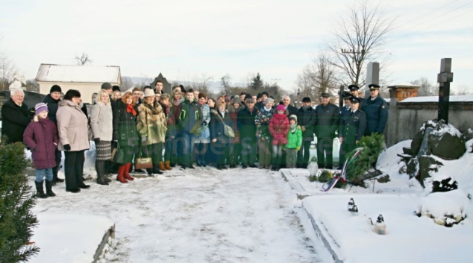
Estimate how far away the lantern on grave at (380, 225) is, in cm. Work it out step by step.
Edges: (380, 214), (380, 234)
Real size: about 21.7 cm
Apparent size = 234 - 214 = 20 px
Focal length: about 380 px
Depth = focal length * real size / apparent size = 380 * 21.7 / 20 = 412.3 cm
